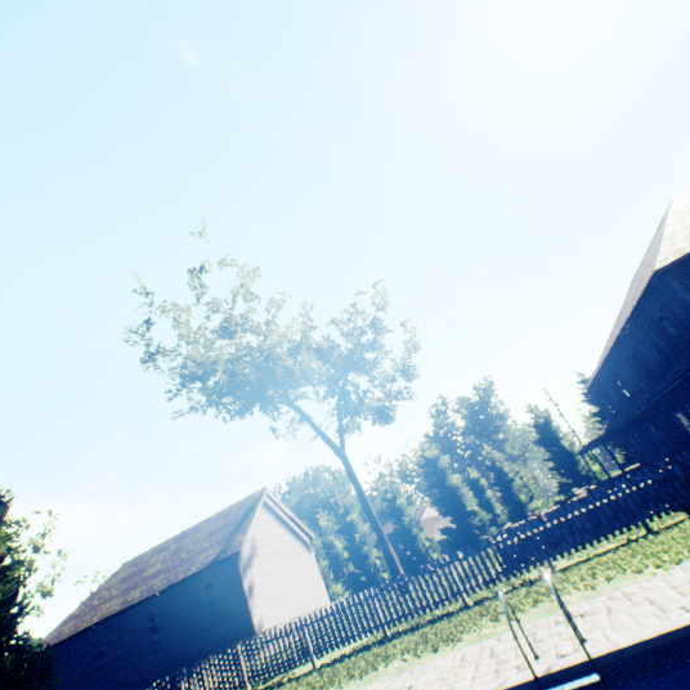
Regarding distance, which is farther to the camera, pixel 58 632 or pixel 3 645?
pixel 58 632

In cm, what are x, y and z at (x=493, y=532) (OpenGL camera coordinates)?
(1391, -1770, -3759)

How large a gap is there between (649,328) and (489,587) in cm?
1380

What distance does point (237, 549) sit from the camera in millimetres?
25681

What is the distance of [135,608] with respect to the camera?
27271 mm

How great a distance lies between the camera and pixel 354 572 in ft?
132

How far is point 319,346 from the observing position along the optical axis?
2922cm

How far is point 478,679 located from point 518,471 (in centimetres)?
6187

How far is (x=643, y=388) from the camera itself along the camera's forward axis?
21.7m

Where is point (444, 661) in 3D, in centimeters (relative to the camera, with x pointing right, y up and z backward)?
(180, -574, -710)

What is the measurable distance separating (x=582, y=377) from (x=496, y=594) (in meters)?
34.4

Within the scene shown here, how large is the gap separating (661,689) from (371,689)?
4.99 m

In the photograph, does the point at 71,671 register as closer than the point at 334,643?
No

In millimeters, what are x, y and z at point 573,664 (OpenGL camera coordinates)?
(2743, -3860, -4722)

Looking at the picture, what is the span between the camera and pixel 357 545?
133ft

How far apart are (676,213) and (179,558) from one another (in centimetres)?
3628

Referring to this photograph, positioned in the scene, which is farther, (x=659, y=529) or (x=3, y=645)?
(x=3, y=645)

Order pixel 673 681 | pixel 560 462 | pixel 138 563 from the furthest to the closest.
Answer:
pixel 560 462 → pixel 138 563 → pixel 673 681

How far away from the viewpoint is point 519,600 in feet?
29.5

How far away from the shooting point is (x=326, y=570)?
140 feet

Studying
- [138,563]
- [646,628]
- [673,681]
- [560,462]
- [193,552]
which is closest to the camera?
[673,681]

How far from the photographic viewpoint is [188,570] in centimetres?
2680

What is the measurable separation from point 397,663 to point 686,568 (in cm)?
595
